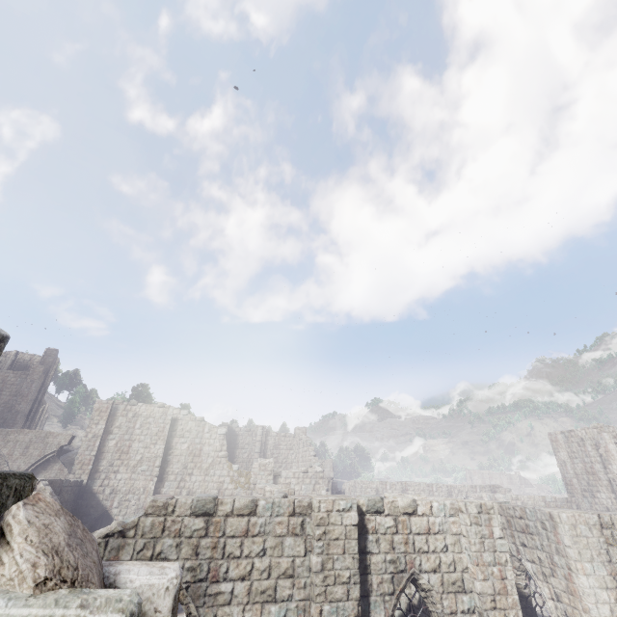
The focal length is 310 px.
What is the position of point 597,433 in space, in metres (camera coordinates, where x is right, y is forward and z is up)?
(26.95, 28.80, -11.65)

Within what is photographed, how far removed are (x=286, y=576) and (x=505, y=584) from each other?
662cm

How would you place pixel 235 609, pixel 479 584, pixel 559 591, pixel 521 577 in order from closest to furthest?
pixel 235 609
pixel 479 584
pixel 559 591
pixel 521 577

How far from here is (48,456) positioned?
24062 mm

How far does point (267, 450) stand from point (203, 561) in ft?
98.8

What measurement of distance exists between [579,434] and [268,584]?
1410 inches

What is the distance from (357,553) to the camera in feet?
28.8

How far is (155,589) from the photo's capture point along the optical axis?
1.57 meters

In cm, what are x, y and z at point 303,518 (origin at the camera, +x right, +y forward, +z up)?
(-16, 920, -625)

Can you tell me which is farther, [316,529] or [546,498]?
[546,498]

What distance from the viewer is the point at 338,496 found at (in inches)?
393

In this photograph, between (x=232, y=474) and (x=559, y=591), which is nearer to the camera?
(x=559, y=591)

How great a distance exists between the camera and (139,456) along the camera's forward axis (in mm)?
25562

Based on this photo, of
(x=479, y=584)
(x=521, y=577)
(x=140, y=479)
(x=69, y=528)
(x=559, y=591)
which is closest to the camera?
(x=69, y=528)

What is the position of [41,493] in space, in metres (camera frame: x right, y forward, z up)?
(-1.37, 1.59, -0.95)

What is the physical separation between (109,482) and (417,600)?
23.6 m

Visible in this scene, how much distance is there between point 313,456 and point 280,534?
23.6 m

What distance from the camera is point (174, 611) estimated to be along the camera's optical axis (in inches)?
62.1

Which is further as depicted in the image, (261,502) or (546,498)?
(546,498)

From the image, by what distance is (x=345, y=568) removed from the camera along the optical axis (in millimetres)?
8570

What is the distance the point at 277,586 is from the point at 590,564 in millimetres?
10137

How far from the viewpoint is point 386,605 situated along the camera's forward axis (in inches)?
341

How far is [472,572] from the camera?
368 inches
